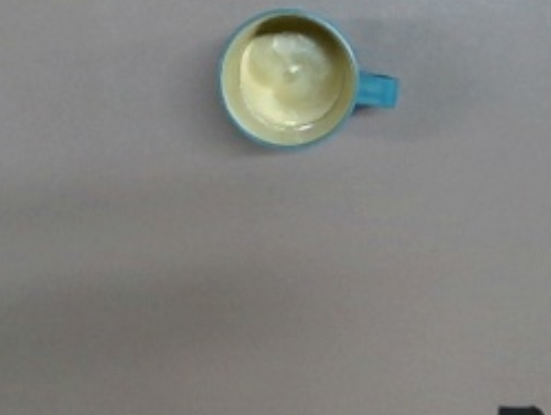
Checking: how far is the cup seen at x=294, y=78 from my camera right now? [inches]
It's 22.5 inches away.
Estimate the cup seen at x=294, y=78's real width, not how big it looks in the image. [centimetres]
About 9.2 centimetres, judging by the image.
